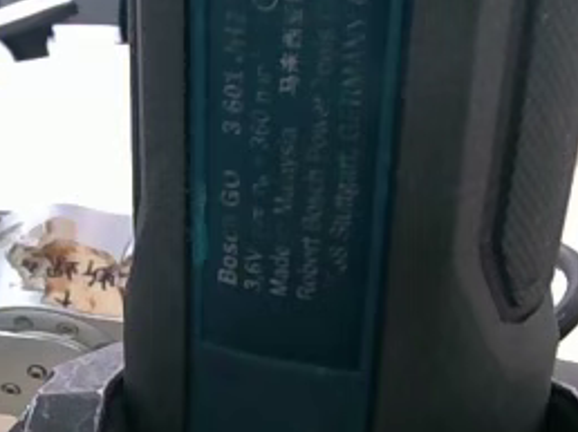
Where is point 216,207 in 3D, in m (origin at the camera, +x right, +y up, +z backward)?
(-0.005, 0.001, -0.064)

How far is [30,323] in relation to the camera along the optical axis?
0.770 feet

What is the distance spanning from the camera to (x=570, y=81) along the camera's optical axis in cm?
6.3

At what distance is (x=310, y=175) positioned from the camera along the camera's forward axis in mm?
62

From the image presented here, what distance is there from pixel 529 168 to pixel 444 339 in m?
0.01

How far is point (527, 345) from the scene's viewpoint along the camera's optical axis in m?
0.07

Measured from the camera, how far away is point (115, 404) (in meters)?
0.08

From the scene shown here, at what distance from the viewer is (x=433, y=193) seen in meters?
0.06

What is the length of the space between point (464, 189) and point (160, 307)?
0.03 meters

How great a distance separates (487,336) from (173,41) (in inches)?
1.23

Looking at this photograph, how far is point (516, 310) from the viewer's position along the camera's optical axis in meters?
0.07

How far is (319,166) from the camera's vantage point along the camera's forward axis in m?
0.06

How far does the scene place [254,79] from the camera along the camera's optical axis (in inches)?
2.42

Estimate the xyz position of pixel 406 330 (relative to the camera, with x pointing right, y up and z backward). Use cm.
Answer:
(0.8, -0.8, -6.3)

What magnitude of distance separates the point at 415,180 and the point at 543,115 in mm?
10

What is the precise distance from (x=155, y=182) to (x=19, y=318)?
182mm

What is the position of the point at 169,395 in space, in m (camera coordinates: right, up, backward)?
(-0.010, -0.014, -0.070)
